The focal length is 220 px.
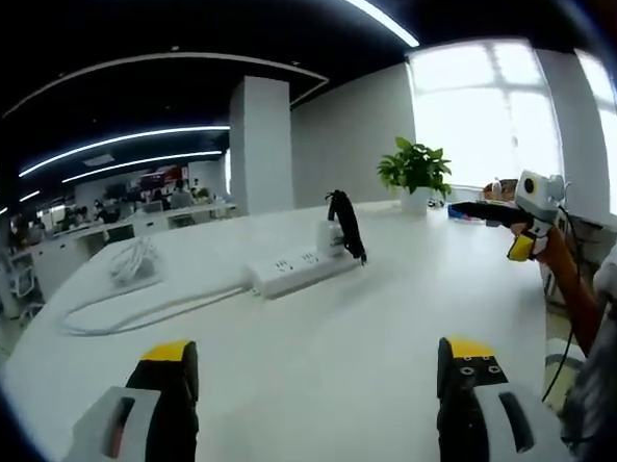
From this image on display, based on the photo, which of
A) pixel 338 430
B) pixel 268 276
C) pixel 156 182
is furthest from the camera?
pixel 156 182

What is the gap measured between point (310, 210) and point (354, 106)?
91.68 inches

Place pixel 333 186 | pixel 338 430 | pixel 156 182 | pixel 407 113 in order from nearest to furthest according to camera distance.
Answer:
1. pixel 338 430
2. pixel 407 113
3. pixel 333 186
4. pixel 156 182

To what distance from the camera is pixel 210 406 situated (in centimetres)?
10.2

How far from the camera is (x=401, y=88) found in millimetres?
2085

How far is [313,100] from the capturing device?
3.254 m

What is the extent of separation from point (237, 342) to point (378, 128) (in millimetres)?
2850

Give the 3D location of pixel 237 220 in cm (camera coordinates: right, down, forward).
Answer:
(-32.5, -5.2, 97.8)

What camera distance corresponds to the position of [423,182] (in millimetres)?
865

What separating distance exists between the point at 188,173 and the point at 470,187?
5260 millimetres

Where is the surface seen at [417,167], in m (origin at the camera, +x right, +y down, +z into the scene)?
(0.481, -0.288, 0.862)

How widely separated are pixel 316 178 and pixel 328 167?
0.316 metres

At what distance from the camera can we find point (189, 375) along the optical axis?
0.071 meters

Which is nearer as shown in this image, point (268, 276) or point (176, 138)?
point (268, 276)

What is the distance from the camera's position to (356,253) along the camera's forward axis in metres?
0.285

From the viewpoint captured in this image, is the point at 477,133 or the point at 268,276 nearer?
the point at 268,276

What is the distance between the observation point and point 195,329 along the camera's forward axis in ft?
0.629

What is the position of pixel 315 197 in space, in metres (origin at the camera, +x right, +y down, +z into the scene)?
(0.120, -0.560, 3.629)

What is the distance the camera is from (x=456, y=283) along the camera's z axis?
0.254 m

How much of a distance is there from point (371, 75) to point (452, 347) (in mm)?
3196

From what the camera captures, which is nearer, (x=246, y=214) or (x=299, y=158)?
(x=246, y=214)

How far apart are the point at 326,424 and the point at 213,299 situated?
21.3 cm

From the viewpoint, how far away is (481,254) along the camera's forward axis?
1.153 feet
